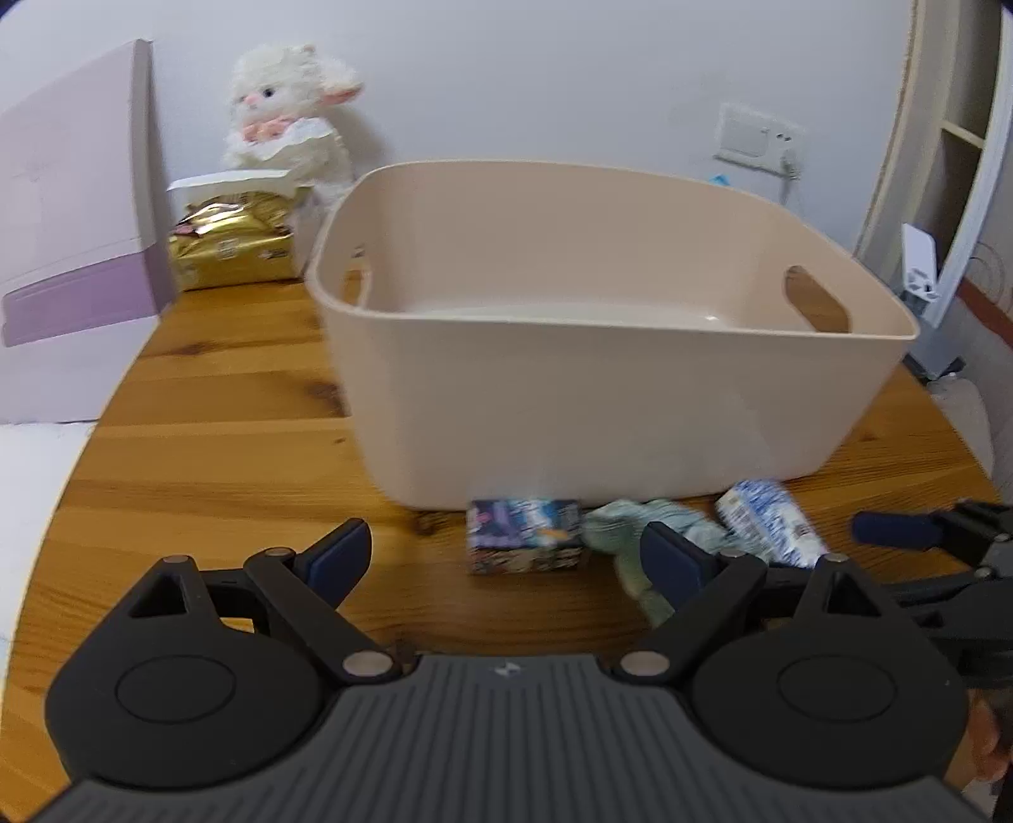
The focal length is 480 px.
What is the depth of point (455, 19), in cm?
42.1
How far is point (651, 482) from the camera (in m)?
0.210
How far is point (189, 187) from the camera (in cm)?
32.5
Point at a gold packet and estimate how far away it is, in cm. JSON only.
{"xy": [237, 244], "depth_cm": 35.7}
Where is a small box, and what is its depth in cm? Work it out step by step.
Location: (525, 535)
Edges: (466, 538), (581, 533)
Apparent span = √((581 − 466)² + (538 − 533)²) = 115 px
Actual span ≈ 4.9 cm
Depth = focal length × actual span / apparent span = 480 × 4.9 / 115 = 20.5 cm
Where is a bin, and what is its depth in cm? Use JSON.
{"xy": [588, 393], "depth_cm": 16.0}
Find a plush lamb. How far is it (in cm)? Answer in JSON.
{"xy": [289, 114], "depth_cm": 38.4}
